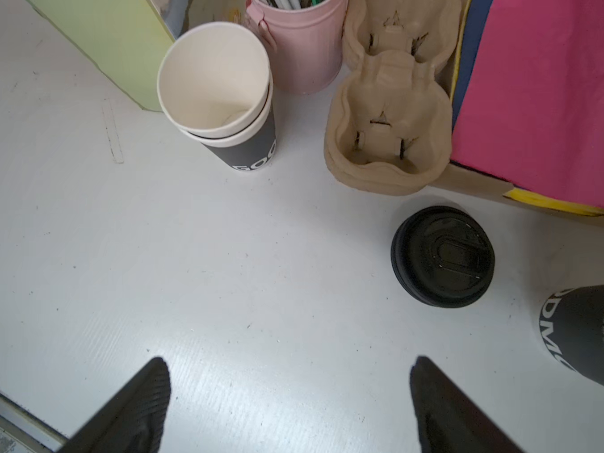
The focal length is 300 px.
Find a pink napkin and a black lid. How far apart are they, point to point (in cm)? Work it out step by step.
Pink napkin: at (569, 123), depth: about 27.4 cm
Black lid: at (441, 245), depth: about 27.9 cm
Gap in the image plane: about 15.5 cm
Depth gap = 27.9 - 27.4 = 0.5 cm
Total distance = sqrt(gap in the image plane^2 + depth gap^2) = sqrt(15.5^2 + 0.5^2) = 15.5 cm
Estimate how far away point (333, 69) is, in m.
0.343
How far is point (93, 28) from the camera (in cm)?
24.7
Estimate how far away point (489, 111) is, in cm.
28.2
